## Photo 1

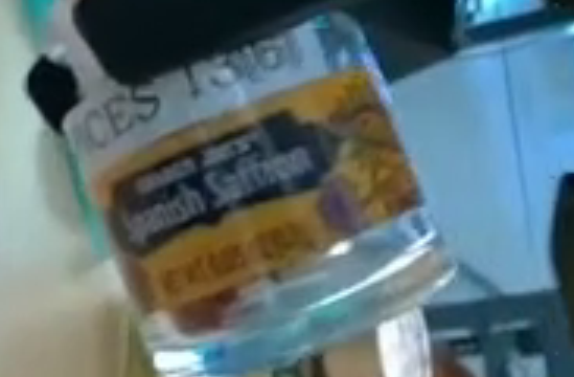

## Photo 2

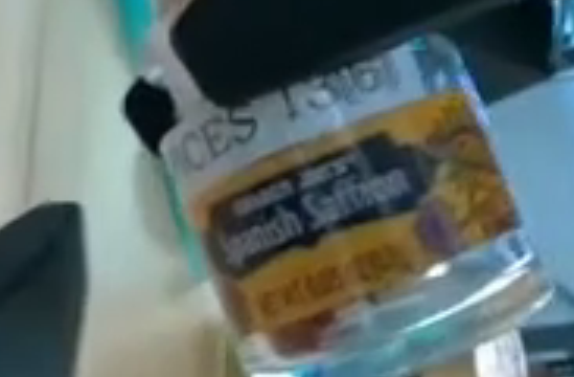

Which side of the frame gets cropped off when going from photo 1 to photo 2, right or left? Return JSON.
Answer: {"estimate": "right"}
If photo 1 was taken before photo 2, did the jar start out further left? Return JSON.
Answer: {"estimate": "yes"}
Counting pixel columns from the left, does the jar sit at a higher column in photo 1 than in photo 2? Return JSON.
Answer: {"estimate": "no"}
